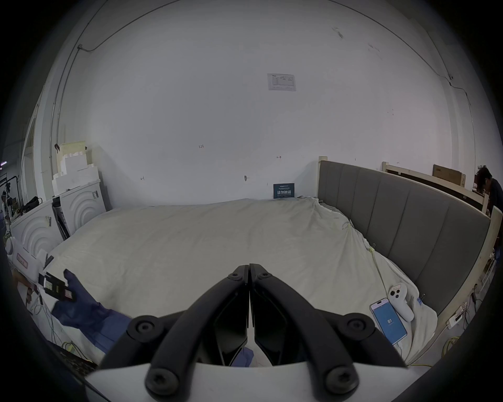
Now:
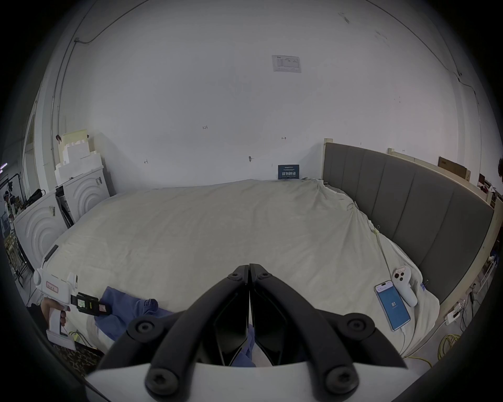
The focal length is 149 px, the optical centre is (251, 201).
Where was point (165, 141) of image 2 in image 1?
[162, 158]
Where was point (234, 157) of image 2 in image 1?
[230, 177]
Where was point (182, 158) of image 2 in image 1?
[178, 176]
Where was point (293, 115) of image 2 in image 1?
[288, 134]
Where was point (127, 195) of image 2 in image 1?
[123, 211]
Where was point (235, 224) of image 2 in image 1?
[231, 246]
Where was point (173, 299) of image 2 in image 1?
hidden
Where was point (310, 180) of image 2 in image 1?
[305, 198]
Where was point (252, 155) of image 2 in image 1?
[248, 174]
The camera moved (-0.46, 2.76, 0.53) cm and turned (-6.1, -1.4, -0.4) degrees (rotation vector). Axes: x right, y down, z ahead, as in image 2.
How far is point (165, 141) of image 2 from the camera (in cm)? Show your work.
In image 1: (162, 158)
Lens distortion: too large to triangulate
Estimated depth: about 107.8 cm
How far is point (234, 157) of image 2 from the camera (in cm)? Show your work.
In image 1: (230, 177)
Lens distortion: small
With the camera's turn undone = (230, 177) rotated by (6.1, 1.4, 0.4) degrees = (233, 160)
Parallax in y = 160 - 157 = 3 px, too small to triangulate
Estimated depth: about 115.2 cm
